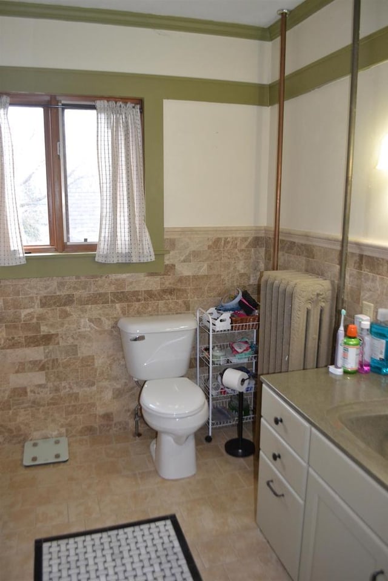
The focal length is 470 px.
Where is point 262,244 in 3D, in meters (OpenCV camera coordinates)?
(0.46, -0.31, 3.12)

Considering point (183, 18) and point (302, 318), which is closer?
point (302, 318)

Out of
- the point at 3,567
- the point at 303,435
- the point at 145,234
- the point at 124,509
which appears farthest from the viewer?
the point at 145,234

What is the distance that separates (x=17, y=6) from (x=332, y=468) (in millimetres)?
2679

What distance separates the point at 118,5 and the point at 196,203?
117 cm

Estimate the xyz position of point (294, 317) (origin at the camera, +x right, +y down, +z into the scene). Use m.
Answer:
(0.48, 0.13, 2.26)

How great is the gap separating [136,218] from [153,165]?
1.11 feet

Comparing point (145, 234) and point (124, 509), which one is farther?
point (145, 234)

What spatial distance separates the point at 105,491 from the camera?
2.50m

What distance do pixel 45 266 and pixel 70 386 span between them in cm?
77

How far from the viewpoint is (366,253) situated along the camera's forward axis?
211 cm

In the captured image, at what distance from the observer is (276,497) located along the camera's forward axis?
187cm

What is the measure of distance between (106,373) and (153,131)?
1525 mm

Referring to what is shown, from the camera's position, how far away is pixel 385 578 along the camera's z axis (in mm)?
1235

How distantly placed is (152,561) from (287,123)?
2399 millimetres

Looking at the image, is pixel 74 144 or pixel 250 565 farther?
pixel 74 144

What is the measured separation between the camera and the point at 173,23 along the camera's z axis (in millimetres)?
2707

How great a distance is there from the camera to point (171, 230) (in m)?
2.93

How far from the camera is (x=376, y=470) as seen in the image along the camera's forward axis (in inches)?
50.7

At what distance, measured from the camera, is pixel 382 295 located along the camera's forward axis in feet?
6.61

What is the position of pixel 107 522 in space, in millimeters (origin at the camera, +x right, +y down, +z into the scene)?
(-421, 1125, 2262)

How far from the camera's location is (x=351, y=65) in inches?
82.7

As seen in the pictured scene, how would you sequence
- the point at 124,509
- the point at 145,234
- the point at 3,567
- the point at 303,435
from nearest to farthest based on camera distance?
1. the point at 303,435
2. the point at 3,567
3. the point at 124,509
4. the point at 145,234
